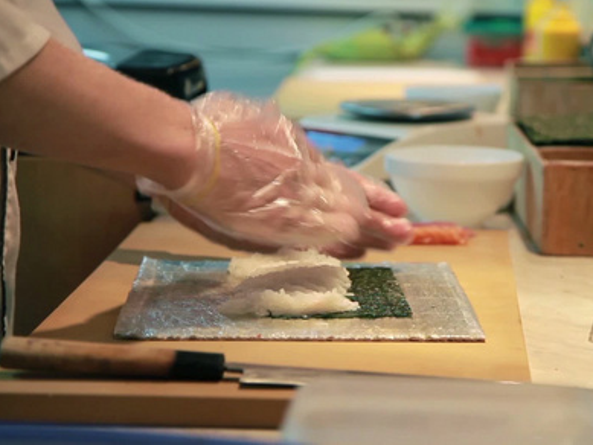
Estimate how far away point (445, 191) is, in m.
1.836
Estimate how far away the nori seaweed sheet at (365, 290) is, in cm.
152.0
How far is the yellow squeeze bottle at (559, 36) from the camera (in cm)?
292.7
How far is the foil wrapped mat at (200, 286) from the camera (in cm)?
145.5
